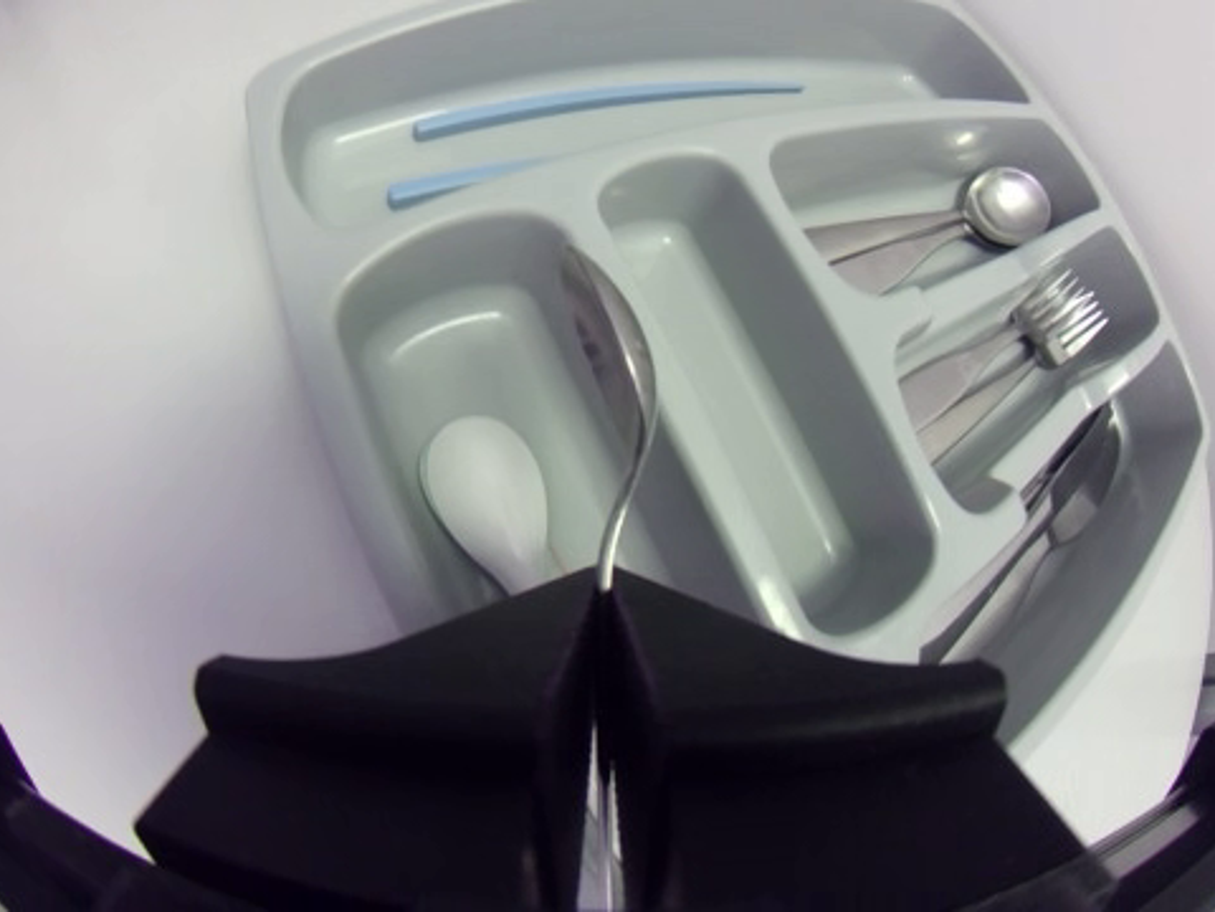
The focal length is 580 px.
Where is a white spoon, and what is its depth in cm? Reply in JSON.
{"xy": [487, 482], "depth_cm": 13.8}
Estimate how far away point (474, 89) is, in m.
0.17
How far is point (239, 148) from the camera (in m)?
0.15
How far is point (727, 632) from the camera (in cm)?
6.5
